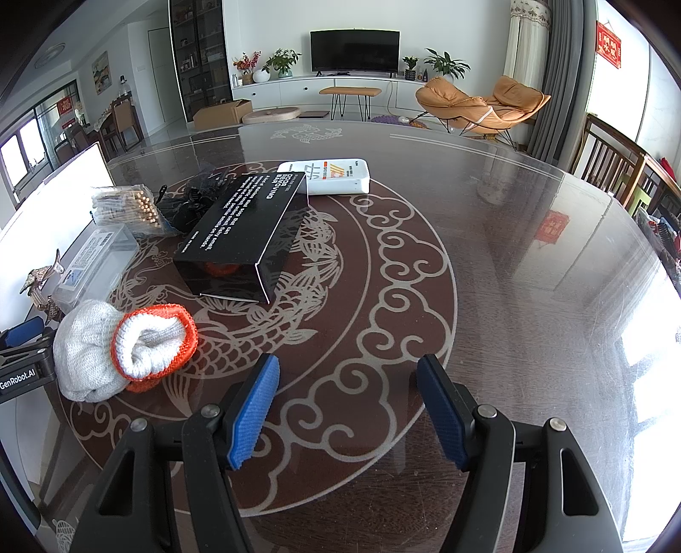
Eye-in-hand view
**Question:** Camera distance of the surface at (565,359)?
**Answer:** Roughly 0.119 meters.

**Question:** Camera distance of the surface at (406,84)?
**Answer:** Roughly 1.794 meters.

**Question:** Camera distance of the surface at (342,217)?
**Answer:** Roughly 0.199 meters.

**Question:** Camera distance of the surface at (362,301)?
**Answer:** Roughly 0.150 meters.

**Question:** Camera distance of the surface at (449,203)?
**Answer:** Roughly 0.217 meters.

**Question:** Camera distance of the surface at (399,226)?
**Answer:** Roughly 0.192 meters.

